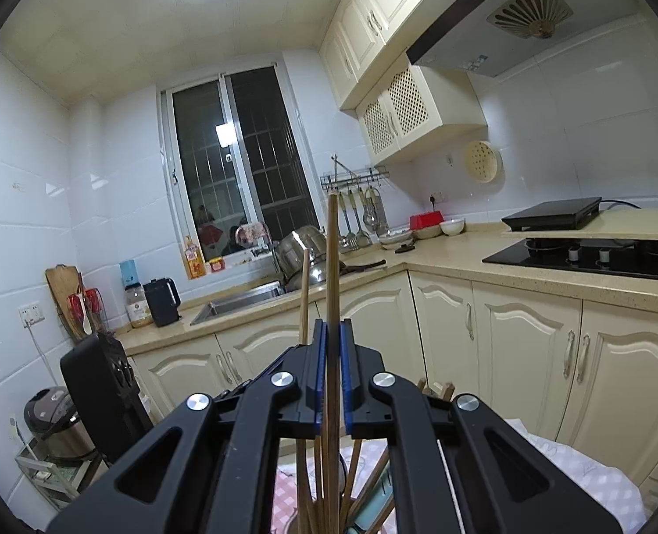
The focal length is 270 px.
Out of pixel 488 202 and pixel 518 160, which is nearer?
pixel 518 160

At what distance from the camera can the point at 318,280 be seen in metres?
1.212

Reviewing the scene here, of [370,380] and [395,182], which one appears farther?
[395,182]

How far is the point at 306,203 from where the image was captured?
1.714 metres

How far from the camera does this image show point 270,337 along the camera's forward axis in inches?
41.20

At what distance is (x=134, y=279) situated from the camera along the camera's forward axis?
4.171 ft

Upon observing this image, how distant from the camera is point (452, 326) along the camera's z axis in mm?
950

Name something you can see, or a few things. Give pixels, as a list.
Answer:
- darker wooden chopstick (331, 261)
- cylindrical holder (296, 532)

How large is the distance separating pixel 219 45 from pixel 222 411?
2.011 m

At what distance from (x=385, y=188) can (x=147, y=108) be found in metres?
1.742

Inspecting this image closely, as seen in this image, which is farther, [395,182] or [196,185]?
[395,182]

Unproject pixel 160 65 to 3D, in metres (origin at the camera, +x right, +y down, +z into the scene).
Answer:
(-1.136, -1.328, 1.148)

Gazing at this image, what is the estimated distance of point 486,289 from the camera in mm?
723

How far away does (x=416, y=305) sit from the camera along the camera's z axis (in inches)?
46.63

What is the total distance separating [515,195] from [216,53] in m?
2.024

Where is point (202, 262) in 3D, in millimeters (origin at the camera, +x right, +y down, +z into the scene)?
(-770, -23, 1525)

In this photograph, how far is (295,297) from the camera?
1.087 m

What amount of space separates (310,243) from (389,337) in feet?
1.931
